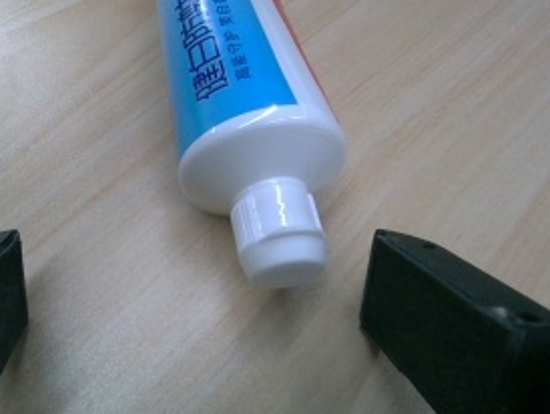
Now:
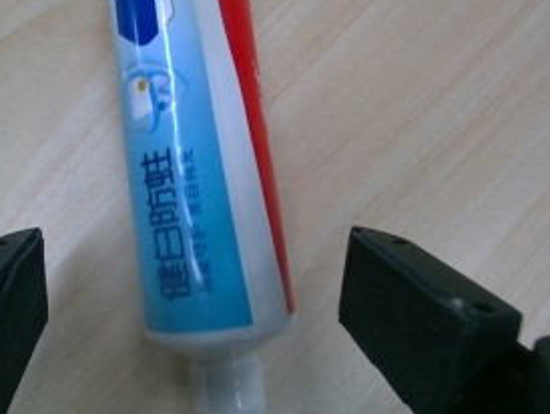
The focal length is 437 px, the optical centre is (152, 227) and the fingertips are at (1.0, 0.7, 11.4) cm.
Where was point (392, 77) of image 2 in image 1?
[403, 34]
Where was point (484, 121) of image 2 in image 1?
[506, 63]
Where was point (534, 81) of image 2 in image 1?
[545, 36]
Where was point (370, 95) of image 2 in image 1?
[385, 46]
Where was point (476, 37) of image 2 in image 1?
[474, 9]
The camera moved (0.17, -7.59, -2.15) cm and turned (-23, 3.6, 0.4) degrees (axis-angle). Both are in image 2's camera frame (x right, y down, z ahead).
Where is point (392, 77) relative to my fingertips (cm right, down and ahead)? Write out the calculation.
In image 1: (403, 34)
Lens distortion: small
Without the rotation = (403, 34) rotated by (23, -3.6, -0.4) degrees = (439, -225)
Disparity in y = -225 - 77 = -302 px
Pixels from centre = -225 - 227 = -452 px
Depth = (focal length * move down - pixels from centre * move ahead) / disparity = (437 * (-7.59) - (-452) * (-2.15)) / (-302) = (-3316.83 - 971.8) / (-302) = -4288.63 / (-302) = 14.2 cm
Right of the camera = (x - centre x) * depth / focal length = (392 - 152) * 14.2 / 437 = 7.8 cm
Down from the camera = (y - centre y) * depth / focal length = (77 - 227) * 14.2 / 437 = -4.9 cm
From the fingertips = (right, down, depth) - fingertips = (7.8, -4.9, 14.2) - (1.0, 0.7, 11.4) = (6.8, -5.6, 2.8) cm
Between the fingers? no
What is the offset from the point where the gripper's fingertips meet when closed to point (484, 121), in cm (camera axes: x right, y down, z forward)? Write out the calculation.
In image 1: (506, 63)
Lens distortion: small
Without the rotation = (506, 63) rotated by (23, -3.6, -0.4) degrees = (551, -173)
Disparity in y = -173 - 121 = -294 px
Pixels from centre = -173 - 227 = -400 px
Depth = (focal length * move down - pixels from centre * move ahead) / disparity = (437 * (-7.59) - (-400) * (-2.15)) / (-294) = (-3316.83 - 860) / (-294) = -4176.83 / (-294) = 14.2 cm
Right of the camera = (x - centre x) * depth / focal length = (484 - 152) * 14.2 / 437 = 10.8 cm
Down from the camera = (y - centre y) * depth / focal length = (121 - 227) * 14.2 / 437 = -3.4 cm
From the fingertips = (right, down, depth) - fingertips = (10.8, -3.4, 14.2) - (1.0, 0.7, 11.4) = (9.8, -4.1, 2.8) cm
Between the fingers? no
